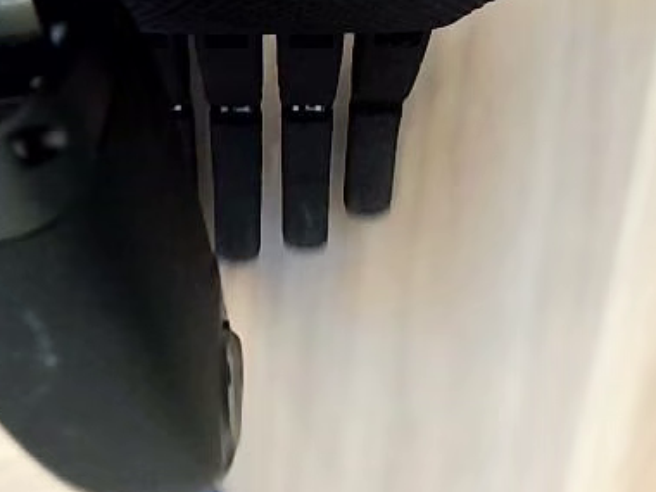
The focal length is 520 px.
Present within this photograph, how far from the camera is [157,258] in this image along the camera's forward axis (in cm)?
6.3

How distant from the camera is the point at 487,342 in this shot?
0.159 meters

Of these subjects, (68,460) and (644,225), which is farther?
(644,225)

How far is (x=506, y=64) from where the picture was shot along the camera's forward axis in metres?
0.131

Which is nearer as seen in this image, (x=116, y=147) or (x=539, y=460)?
(x=116, y=147)

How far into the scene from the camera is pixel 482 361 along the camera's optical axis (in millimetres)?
161

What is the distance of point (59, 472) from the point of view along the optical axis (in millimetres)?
77

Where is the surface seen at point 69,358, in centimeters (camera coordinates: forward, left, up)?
(6.1, 3.0, -1.3)

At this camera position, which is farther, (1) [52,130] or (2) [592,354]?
(2) [592,354]

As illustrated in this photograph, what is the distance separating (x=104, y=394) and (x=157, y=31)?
61 millimetres

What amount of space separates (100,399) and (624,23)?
0.131 m

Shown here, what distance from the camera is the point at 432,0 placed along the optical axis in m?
0.068

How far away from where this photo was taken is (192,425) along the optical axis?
3.17 inches

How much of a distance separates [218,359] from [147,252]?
2.6 centimetres

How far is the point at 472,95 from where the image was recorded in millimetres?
136

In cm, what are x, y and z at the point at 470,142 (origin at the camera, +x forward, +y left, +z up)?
(14.0, -3.8, 2.8)

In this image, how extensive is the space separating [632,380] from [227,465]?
113mm

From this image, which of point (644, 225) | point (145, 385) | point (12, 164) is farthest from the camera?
point (644, 225)

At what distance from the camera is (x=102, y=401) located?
0.221 feet

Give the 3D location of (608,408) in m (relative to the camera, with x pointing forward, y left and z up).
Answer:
(0.155, -0.076, -0.044)

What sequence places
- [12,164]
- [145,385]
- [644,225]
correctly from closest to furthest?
1. [12,164]
2. [145,385]
3. [644,225]
